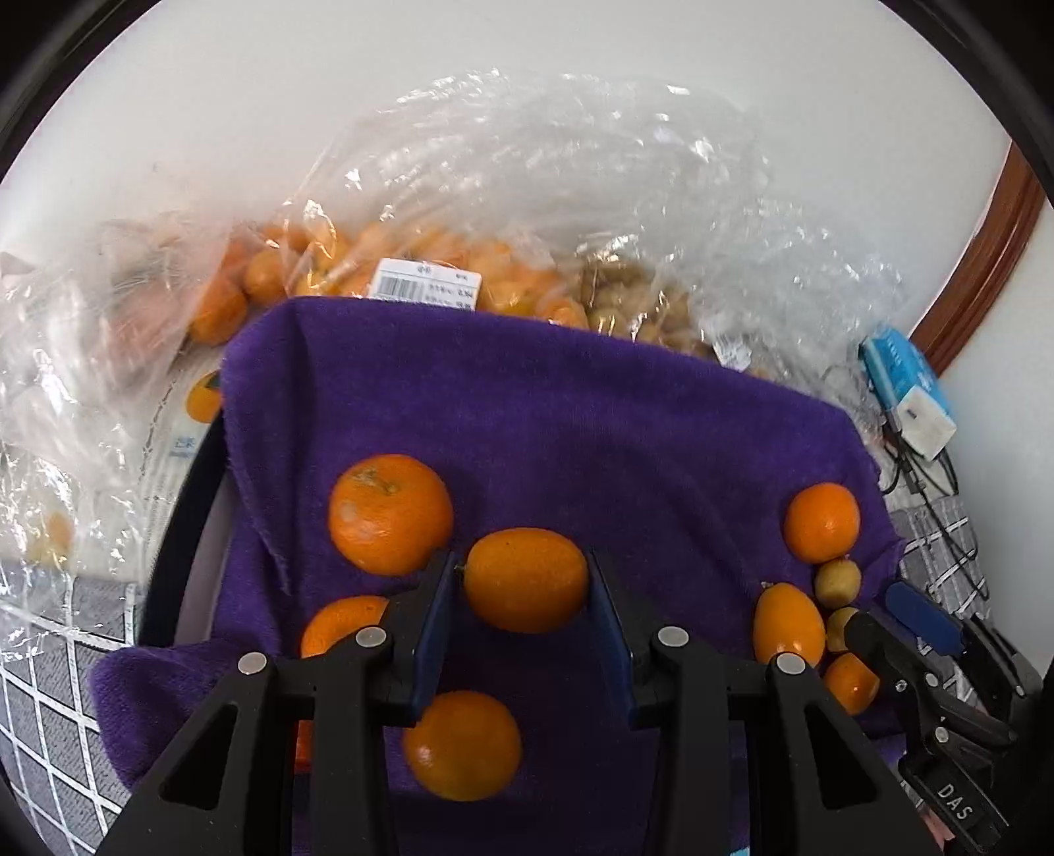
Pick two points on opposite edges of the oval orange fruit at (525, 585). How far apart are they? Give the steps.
Physical size ≈ 2.9 cm
Endpoints: (525, 528), (525, 633)
Apparent size = 633 - 528 = 105 px
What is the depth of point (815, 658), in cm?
11.3
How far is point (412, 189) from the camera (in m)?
0.18
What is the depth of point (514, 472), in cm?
16.4
